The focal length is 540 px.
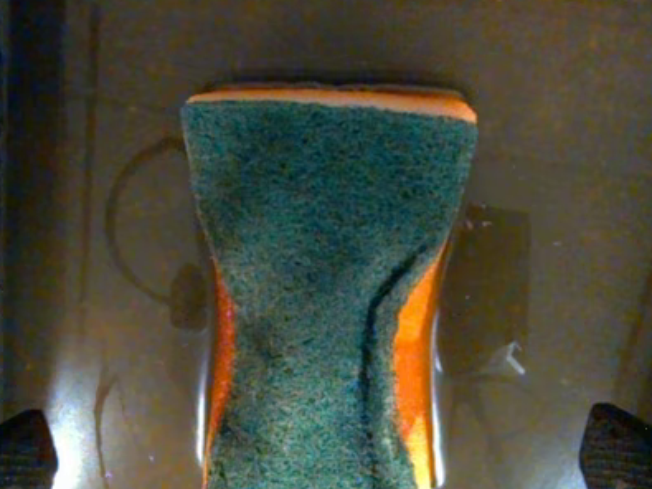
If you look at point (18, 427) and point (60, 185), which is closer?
point (18, 427)

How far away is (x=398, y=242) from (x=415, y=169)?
14 mm

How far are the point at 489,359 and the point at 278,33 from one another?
92 mm

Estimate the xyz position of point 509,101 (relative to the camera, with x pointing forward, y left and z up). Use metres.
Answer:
(0.119, -0.041, 0.032)

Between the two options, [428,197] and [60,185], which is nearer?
[428,197]

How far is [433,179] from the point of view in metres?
0.097

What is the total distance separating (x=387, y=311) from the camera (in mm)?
106

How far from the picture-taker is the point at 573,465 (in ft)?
0.449

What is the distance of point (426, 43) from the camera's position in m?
0.117

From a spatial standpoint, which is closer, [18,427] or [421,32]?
[18,427]

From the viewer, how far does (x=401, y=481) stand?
11.3cm

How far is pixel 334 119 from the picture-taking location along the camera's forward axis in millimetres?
94

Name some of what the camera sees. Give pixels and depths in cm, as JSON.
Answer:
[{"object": "green-topped orange sponge", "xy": [329, 306], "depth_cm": 10.5}]

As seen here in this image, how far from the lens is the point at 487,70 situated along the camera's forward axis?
4.63 inches

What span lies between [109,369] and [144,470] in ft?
0.103

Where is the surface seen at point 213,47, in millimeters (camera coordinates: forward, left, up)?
(121, 25, 45)

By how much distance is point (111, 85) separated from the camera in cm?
12.5

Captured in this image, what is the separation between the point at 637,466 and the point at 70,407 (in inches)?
5.28
